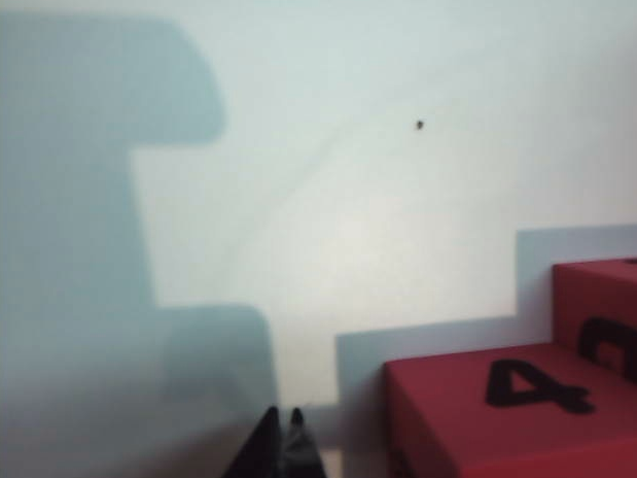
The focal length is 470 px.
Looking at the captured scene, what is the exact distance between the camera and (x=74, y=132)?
11.4 cm

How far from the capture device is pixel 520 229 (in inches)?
5.17

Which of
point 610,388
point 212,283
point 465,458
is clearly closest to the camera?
point 465,458

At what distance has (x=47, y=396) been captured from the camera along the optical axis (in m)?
0.118

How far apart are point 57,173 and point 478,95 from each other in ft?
0.359

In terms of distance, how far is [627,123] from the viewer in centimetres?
13.3

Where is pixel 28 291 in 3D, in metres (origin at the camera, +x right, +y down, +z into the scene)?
(-0.070, 0.013, 0.115)

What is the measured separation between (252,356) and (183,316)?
0.068 ft

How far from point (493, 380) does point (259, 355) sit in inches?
2.31

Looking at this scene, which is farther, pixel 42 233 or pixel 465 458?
pixel 42 233

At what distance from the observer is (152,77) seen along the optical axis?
0.115m

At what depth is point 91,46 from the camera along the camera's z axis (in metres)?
0.113

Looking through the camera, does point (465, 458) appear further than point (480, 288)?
No

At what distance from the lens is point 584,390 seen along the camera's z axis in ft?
0.331

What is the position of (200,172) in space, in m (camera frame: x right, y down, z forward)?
(-0.030, -0.017, 0.119)

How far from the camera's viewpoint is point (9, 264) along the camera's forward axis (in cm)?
11.4

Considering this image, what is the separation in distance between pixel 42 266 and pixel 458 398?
0.337ft

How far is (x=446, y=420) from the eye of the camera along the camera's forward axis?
0.093 meters

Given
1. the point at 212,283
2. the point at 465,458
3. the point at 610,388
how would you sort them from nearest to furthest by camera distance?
the point at 465,458 → the point at 610,388 → the point at 212,283

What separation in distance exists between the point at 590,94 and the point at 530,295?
5.9 centimetres

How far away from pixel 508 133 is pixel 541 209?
0.024 meters

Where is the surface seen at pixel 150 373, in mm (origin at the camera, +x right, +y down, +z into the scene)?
(-43, 34, 121)

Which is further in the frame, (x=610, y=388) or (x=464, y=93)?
(x=464, y=93)
